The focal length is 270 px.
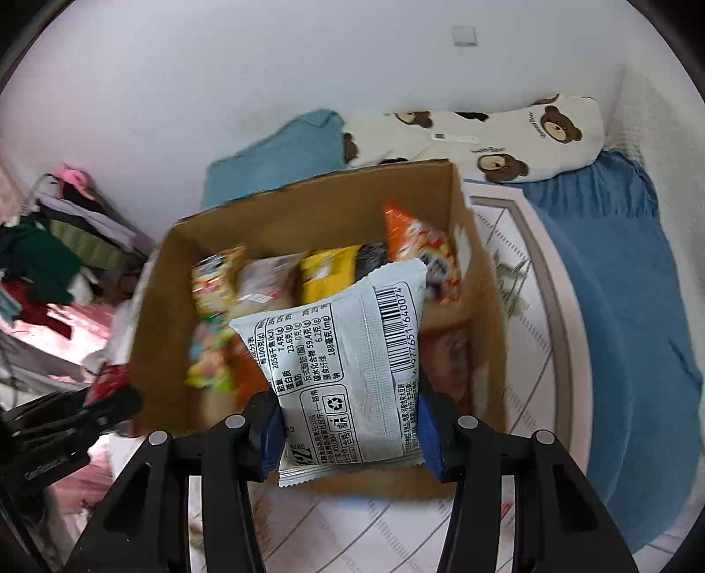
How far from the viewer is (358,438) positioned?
101mm

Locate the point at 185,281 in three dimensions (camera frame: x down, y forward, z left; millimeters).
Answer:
(-23, 328, 226)

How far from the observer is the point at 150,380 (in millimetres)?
238

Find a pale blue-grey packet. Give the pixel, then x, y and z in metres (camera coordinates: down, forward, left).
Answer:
(347, 361), at (0.024, 0.101, 0.001)

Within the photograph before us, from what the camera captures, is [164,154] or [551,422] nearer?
[551,422]

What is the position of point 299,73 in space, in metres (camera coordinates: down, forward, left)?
(-0.747, 0.669, 0.166)

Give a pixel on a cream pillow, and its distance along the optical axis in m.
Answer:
(506, 132), 0.758 m

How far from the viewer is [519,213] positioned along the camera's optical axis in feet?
1.113

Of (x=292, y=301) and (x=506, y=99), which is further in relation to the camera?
(x=506, y=99)

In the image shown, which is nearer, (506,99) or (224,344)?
(224,344)

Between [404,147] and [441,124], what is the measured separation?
189mm

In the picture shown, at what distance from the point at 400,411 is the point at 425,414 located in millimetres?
14

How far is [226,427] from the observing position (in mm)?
73

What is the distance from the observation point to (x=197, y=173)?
103.1 centimetres

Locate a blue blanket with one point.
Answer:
(625, 273)

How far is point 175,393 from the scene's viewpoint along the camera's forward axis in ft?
0.898

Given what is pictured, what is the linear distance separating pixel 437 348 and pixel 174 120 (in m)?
1.199

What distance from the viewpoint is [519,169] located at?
75.2 centimetres

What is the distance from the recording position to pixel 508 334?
0.838 feet

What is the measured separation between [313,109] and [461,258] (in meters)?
0.885
